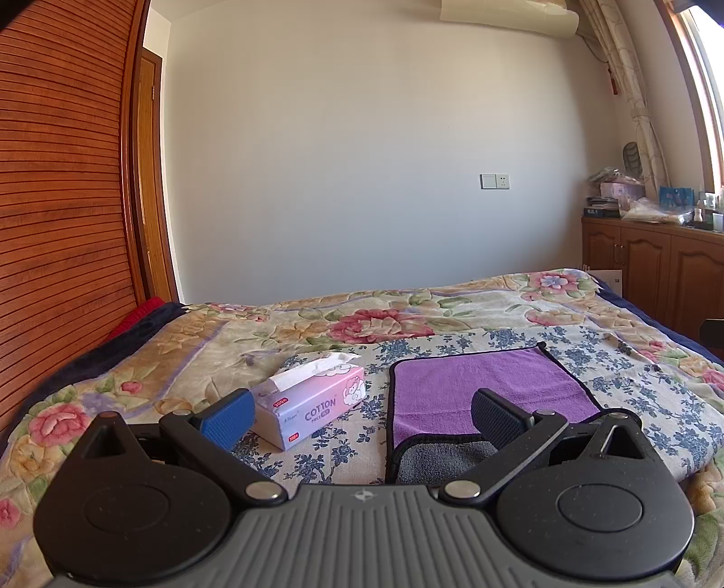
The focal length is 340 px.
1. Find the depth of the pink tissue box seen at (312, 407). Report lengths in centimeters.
The depth of the pink tissue box seen at (312, 407) is 39.3cm.
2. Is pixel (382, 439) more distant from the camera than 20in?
No
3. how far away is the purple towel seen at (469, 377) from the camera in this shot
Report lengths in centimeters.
Seen from the camera, the purple towel seen at (469, 377) lies at a depth of 49.9cm.
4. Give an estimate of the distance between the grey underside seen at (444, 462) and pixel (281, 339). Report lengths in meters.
The distance from the grey underside seen at (444, 462) to pixel (281, 339) is 0.611m.
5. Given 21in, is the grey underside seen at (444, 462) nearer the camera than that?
Yes
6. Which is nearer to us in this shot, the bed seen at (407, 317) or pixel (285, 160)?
In this photo, of the bed seen at (407, 317) and pixel (285, 160), the one closer to the camera is the bed seen at (407, 317).
